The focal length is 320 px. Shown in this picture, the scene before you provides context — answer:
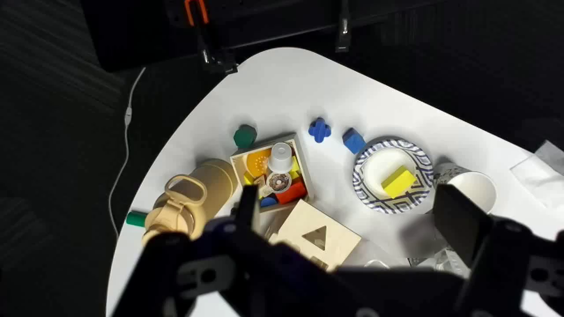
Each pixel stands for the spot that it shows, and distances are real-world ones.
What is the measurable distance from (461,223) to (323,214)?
1.424 feet

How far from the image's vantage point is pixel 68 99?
4.788 ft

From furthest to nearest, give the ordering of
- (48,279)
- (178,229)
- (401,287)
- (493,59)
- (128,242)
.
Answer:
(48,279), (493,59), (128,242), (178,229), (401,287)

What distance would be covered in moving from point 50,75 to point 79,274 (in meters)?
1.012

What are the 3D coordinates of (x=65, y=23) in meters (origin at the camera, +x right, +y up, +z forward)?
(-0.926, 0.582, 1.374)

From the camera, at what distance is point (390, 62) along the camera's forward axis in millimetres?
1256

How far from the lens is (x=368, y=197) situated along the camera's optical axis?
0.658 metres

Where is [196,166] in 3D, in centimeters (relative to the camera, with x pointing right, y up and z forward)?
(-18.8, -1.4, 69.4)

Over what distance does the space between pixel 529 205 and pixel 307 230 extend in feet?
1.472

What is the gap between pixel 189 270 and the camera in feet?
0.353

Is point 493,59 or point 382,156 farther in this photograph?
point 493,59

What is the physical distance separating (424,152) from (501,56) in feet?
2.873

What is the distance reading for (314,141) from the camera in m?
0.654

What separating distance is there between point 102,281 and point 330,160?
1.610 metres

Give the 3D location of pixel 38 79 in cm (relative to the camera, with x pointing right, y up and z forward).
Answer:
(-109.8, 36.2, 145.2)

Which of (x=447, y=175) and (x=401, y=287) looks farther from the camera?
(x=447, y=175)

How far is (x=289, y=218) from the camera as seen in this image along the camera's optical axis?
0.566 metres

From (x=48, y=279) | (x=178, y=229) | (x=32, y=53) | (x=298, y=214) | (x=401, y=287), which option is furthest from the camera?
(x=48, y=279)

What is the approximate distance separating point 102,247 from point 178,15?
151.6cm

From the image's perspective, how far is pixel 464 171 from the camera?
57.9cm

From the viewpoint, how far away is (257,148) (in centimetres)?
62.4

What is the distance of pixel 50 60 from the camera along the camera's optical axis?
1.424 m
